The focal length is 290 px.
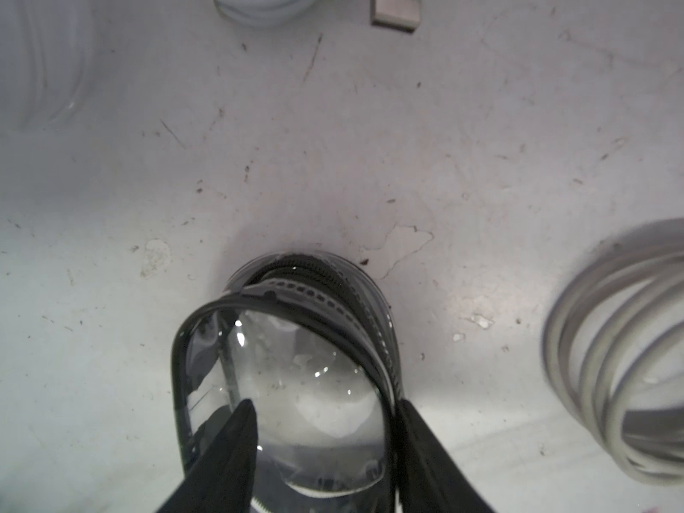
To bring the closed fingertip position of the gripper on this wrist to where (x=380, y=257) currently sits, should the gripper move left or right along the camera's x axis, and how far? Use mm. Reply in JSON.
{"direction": "right", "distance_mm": 18}

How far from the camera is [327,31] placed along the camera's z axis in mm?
86

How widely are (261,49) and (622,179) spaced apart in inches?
4.51

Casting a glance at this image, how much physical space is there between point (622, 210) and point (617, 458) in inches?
3.37

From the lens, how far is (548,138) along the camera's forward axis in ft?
0.286

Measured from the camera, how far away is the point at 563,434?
0.112 metres

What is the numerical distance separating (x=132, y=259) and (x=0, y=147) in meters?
0.067

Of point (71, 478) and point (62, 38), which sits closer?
point (62, 38)

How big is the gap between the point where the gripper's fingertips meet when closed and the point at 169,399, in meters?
0.087

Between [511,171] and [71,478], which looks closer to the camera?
[511,171]

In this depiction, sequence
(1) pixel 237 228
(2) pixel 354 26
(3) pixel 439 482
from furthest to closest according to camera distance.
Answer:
(1) pixel 237 228, (2) pixel 354 26, (3) pixel 439 482

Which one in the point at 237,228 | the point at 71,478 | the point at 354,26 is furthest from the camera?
the point at 71,478

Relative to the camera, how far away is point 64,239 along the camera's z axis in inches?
4.63

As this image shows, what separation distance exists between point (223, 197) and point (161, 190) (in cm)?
2.5

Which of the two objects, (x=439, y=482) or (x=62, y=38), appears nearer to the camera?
(x=439, y=482)

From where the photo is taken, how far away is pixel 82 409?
0.144 m

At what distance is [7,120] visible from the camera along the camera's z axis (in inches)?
3.16

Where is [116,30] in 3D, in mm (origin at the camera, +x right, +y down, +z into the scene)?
(-76, -72, 93)

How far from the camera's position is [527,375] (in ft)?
0.354

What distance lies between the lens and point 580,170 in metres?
0.089

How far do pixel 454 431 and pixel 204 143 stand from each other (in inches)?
5.51

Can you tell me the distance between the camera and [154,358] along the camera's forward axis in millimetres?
128

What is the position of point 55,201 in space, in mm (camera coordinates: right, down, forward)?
(-119, -21, 113)

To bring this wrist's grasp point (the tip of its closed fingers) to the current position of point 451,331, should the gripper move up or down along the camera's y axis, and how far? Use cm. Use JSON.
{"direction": "up", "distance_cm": 2.4}

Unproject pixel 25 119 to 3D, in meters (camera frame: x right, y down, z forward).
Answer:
(-0.098, -0.040, 0.084)

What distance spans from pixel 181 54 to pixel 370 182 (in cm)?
7.4

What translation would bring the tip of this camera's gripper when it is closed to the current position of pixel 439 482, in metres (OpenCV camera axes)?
(0.026, -0.003, -0.031)
